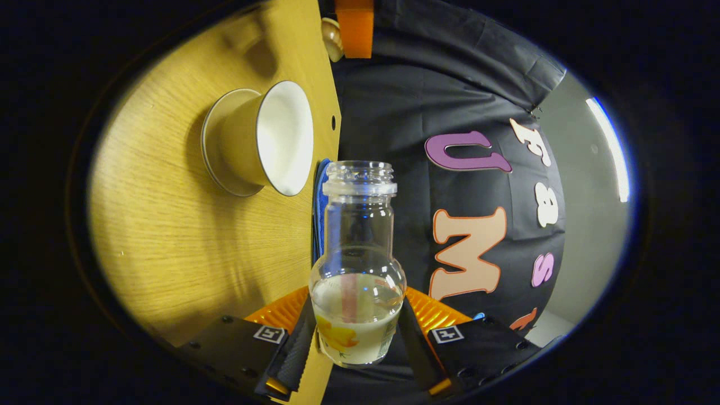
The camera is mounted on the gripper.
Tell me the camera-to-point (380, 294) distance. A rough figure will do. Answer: about 0.09 meters
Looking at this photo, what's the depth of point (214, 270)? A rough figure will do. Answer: about 0.11 meters
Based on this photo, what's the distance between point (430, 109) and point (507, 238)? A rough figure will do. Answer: about 0.71 meters
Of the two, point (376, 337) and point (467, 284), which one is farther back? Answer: point (467, 284)
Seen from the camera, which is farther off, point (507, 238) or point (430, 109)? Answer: point (430, 109)
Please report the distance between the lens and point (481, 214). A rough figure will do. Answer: about 0.55 meters
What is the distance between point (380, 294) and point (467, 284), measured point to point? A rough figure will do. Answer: about 0.60 meters
